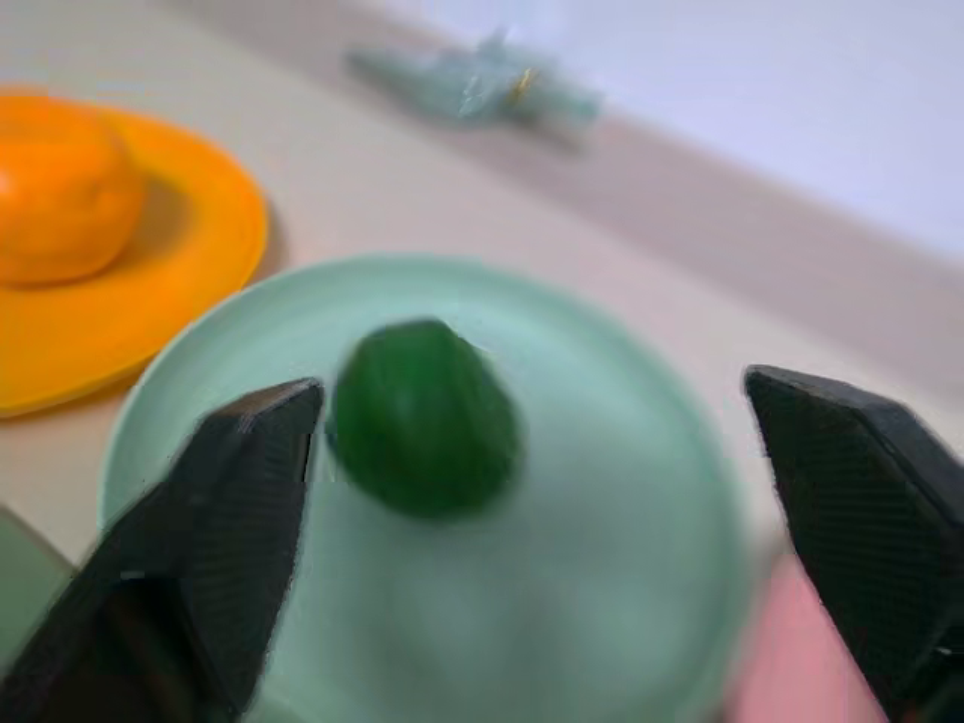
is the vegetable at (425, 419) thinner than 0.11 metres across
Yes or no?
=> yes
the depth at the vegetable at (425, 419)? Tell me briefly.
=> The camera is separated from the vegetable at (425, 419) by 15.3 centimetres.
